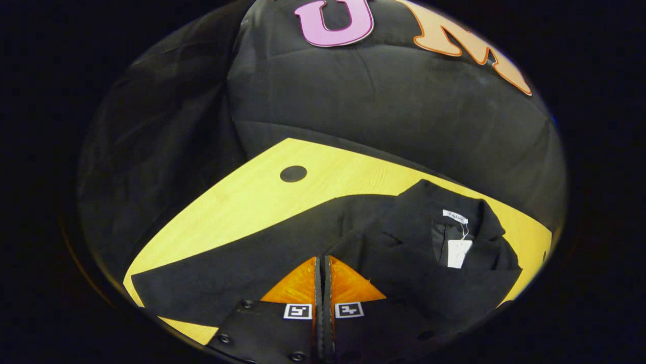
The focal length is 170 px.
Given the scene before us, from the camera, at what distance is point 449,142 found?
0.298 meters

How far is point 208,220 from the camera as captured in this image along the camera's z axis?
0.204 m

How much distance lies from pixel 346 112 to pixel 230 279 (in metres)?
0.446

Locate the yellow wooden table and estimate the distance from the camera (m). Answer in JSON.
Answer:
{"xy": [240, 203], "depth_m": 0.229}

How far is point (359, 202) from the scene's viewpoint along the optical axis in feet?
0.740

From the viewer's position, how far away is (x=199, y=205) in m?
0.227

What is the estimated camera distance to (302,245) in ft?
0.565

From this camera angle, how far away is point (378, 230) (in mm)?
187

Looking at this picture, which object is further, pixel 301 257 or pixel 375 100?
pixel 375 100

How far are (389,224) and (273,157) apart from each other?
0.252 metres

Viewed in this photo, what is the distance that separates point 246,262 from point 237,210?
95 mm

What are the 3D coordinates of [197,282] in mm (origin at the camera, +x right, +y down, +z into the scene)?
(-153, 131, 121)

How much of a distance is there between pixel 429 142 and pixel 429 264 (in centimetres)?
30.9

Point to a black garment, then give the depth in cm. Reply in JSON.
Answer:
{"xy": [404, 264], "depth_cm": 14.6}

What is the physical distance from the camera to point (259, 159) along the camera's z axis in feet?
1.047

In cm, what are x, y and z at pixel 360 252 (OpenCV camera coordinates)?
(4.2, 8.4, 16.3)

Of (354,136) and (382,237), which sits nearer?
(382,237)

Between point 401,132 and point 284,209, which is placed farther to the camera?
point 401,132

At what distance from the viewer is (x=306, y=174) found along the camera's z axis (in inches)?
10.87
